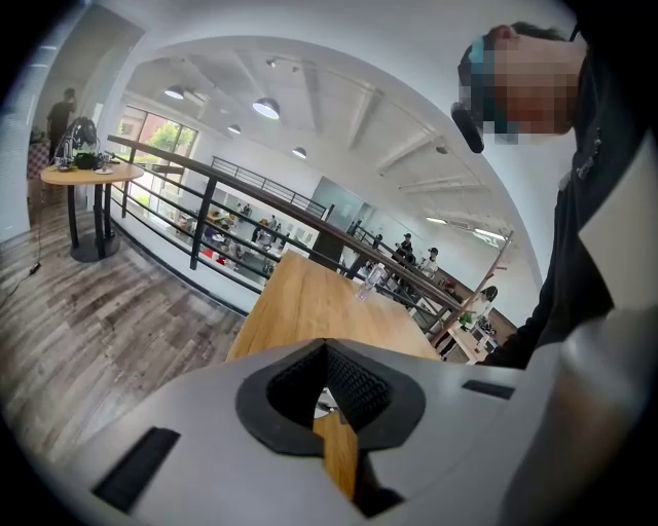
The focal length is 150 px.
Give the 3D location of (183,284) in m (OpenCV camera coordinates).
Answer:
(-1.232, 0.184, 1.053)

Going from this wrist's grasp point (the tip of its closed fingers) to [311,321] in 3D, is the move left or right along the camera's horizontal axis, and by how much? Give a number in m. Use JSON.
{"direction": "left", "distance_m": 0.061}

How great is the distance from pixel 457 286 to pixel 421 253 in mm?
2241

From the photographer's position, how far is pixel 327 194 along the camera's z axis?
21.000ft

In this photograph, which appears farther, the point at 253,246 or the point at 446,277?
the point at 446,277

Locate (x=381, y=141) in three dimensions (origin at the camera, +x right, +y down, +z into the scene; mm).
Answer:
(1646, -3637, 3800)

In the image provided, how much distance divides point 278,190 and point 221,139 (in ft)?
11.87

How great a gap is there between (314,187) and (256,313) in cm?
672.9

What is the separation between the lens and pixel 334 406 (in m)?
0.28

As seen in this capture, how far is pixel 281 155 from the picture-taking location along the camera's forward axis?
5617 millimetres

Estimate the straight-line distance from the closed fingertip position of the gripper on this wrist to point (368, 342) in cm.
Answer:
53.2

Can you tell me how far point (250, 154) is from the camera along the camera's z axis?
17.882 feet

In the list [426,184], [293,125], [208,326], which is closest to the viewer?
[208,326]

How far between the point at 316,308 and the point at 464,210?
566.6cm

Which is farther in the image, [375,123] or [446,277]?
[446,277]

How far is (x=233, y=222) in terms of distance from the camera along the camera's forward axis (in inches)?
302.49

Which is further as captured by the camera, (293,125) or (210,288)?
(293,125)

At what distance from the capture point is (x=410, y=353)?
60.5 cm

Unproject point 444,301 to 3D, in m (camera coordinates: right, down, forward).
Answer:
(1.128, 0.372, 1.258)

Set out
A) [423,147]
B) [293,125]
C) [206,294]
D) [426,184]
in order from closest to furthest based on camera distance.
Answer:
[206,294] → [423,147] → [426,184] → [293,125]

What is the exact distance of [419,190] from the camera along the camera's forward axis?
4477mm

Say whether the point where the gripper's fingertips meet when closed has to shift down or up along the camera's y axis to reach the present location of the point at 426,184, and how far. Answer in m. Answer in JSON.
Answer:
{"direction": "up", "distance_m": 2.548}

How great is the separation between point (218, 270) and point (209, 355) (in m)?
0.68

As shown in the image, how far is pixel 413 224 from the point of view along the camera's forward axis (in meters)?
6.08

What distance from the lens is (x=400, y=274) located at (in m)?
1.14

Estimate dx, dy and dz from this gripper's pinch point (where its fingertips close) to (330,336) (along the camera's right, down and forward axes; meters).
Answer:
(0.005, 0.191, 0.376)

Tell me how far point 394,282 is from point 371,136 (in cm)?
430.7
